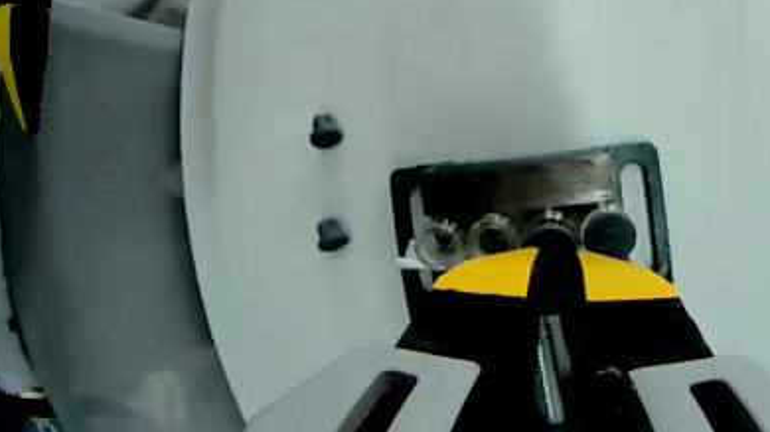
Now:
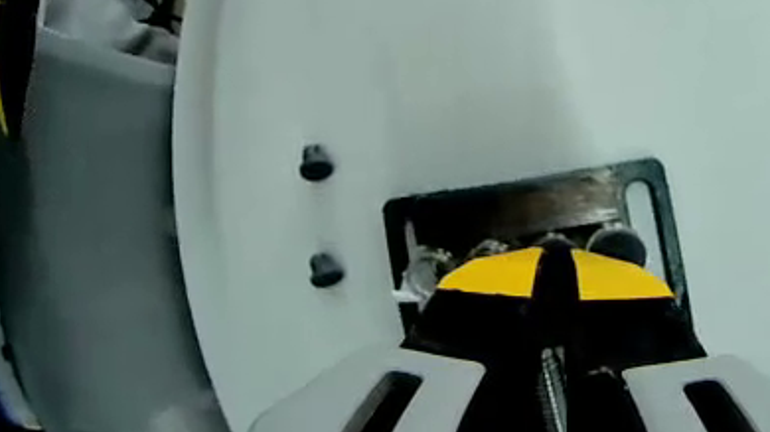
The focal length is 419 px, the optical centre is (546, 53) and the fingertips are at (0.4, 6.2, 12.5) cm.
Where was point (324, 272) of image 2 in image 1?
[331, 237]
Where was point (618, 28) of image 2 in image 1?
[623, 17]
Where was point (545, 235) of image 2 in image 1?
[544, 213]
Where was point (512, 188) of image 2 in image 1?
[513, 165]
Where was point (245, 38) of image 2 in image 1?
[255, 7]
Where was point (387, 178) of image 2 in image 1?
[394, 149]
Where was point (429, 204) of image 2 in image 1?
[433, 176]
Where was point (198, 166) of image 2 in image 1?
[206, 132]
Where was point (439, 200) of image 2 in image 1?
[443, 173]
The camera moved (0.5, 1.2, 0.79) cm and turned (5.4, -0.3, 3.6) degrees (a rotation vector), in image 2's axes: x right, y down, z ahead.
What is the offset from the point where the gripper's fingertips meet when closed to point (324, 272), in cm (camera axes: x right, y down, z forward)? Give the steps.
Match in image 1: (331, 237)
Lens distortion: too large to triangulate
Depth by eye ≈ 16.7 cm
Right of the camera ≈ -11.1 cm
Down from the camera ≈ 11.0 cm
Offset = (right, down, depth) - fingertips = (-11.1, 11.0, 16.7) - (0.4, 6.2, 12.5) = (-11.5, 4.8, 4.2) cm
Between the fingers? no
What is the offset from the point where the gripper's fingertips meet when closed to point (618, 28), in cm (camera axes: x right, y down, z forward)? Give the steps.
Match in image 1: (623, 17)
Lens distortion: small
Without the rotation = (623, 17) rotated by (-5.4, 0.3, -3.6) degrees = (624, 52)
Disparity in y = 52 - 28 = 24 px
Pixels from centre = 52 - 53 = -1 px
Depth = (focal length × move down - pixels from centre × move ahead) / disparity = (419 × 1.2 - (-1) × 0.79) / 24 = (502.8 - (-0.79)) / 24 = 503.59 / 24 = 21.0 cm
Right of the camera = (x - centre x) × depth / focal length = (618 - 546) × 21.0 / 419 = 3.6 cm
Down from the camera = (y - centre y) × depth / focal length = (28 - 53) × 21.0 / 419 = -1.3 cm
Offset = (right, down, depth) - fingertips = (3.6, -1.3, 21.0) - (0.4, 6.2, 12.5) = (3.2, -7.5, 8.5) cm
Between the fingers? no
